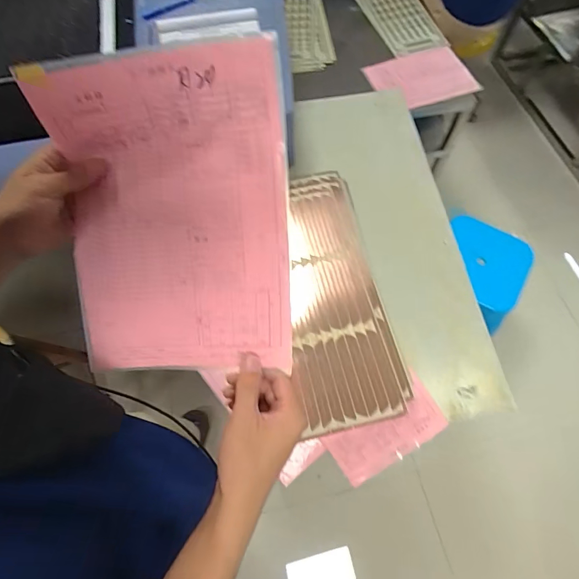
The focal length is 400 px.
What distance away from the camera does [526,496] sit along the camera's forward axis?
1.414 meters

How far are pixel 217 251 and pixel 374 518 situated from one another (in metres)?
1.613

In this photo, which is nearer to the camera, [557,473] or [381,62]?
[381,62]

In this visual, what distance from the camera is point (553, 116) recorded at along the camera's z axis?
2209 millimetres

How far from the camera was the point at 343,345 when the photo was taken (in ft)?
2.351

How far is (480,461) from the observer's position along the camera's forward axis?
5.060 feet

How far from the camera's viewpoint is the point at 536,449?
1463 millimetres

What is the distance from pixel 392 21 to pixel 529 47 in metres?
1.371

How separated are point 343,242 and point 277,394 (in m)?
0.484

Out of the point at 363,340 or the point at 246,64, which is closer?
the point at 246,64

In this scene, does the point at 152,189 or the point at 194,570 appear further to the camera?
the point at 152,189

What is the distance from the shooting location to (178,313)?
40.1cm

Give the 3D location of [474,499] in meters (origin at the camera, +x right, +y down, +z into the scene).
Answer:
(0.704, 0.800, 1.502)

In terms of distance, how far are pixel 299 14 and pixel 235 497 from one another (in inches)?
61.22

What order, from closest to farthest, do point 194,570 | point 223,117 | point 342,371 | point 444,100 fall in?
point 194,570
point 223,117
point 342,371
point 444,100

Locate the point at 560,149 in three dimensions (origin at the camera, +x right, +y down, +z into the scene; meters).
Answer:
(1.500, -0.776, 2.169)

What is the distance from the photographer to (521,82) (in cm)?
227.4

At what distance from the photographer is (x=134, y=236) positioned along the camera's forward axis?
0.388m

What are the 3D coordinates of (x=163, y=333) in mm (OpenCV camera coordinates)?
(-129, 45, 406)

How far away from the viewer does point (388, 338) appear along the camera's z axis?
72.6 cm

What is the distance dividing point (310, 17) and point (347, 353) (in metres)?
1.226

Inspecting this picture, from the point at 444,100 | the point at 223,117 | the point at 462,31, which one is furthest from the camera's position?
the point at 462,31

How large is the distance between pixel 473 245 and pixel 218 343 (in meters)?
1.092
